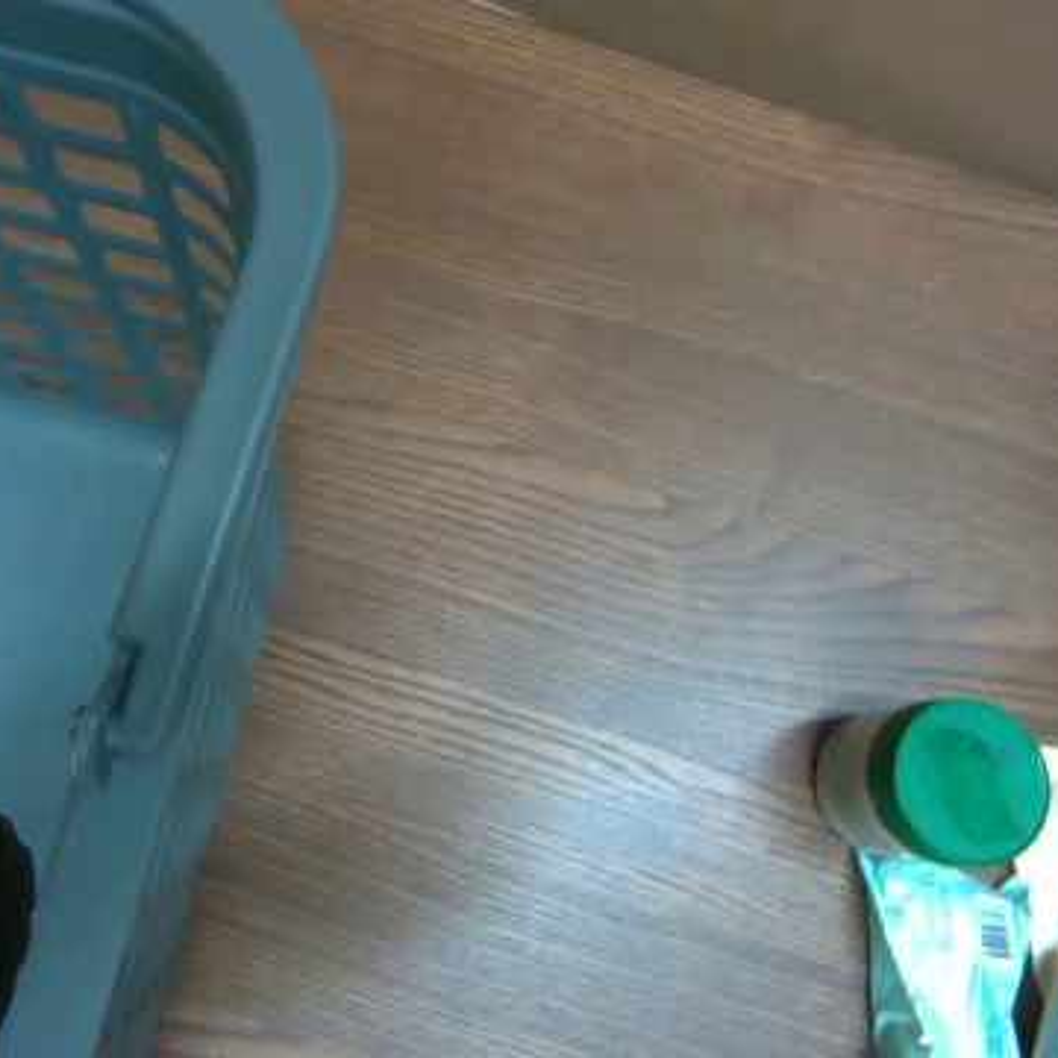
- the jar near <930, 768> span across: 6.0 cm
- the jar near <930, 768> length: 9.8 cm
